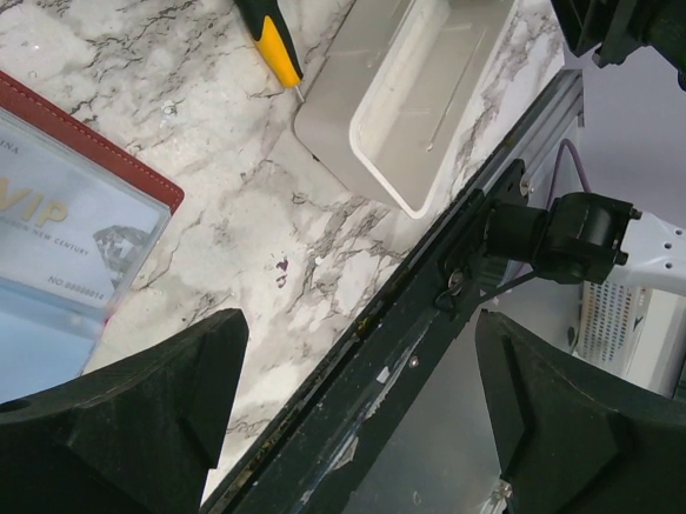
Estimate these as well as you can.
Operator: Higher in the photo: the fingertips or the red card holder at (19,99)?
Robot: the red card holder at (19,99)
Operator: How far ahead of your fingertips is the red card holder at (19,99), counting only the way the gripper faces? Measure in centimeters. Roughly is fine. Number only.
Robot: 9
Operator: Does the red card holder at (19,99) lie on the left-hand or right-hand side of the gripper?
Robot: left
